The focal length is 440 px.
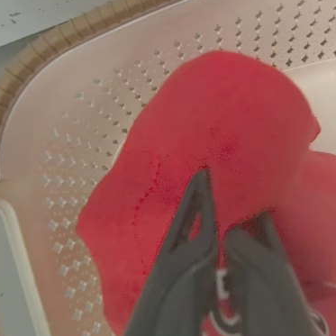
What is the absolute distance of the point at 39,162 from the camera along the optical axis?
0.243 m

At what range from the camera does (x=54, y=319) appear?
217mm

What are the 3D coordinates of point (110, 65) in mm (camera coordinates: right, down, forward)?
(-32, -57, 255)

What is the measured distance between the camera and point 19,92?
8.78 inches

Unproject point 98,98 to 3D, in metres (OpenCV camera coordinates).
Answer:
(-0.041, -0.041, 0.273)

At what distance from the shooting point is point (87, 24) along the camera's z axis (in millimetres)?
223

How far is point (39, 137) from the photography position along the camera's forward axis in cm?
24.2

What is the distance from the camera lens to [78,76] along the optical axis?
0.248m

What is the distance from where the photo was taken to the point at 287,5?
24.5cm

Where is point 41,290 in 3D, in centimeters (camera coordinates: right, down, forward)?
(-5.8, 5.7, 21.9)

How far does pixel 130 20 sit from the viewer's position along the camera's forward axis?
22.7 cm

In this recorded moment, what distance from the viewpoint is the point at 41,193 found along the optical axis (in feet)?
0.796
